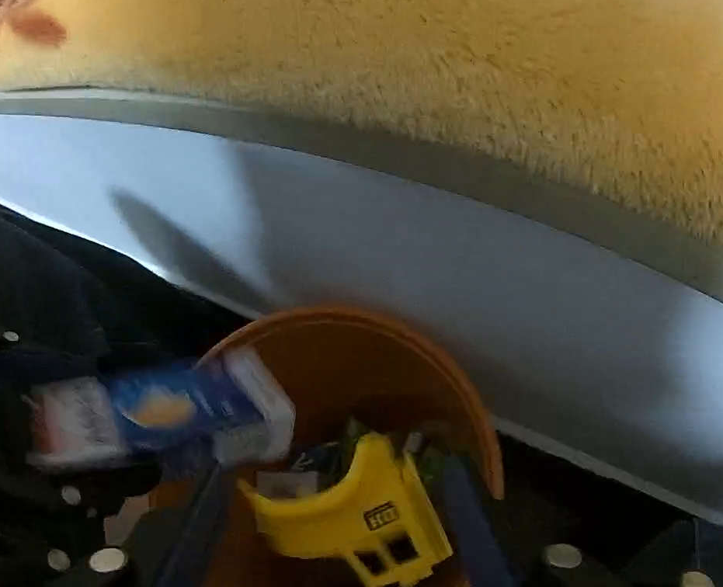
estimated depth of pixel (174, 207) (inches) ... 15
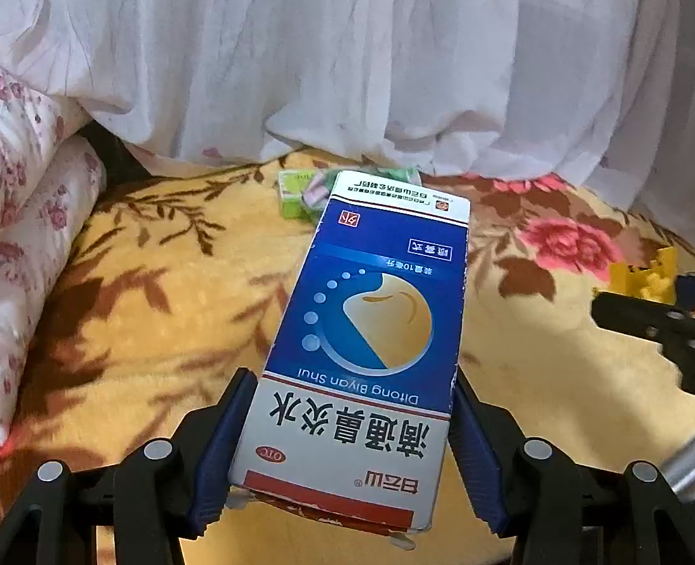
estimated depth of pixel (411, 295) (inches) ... 4
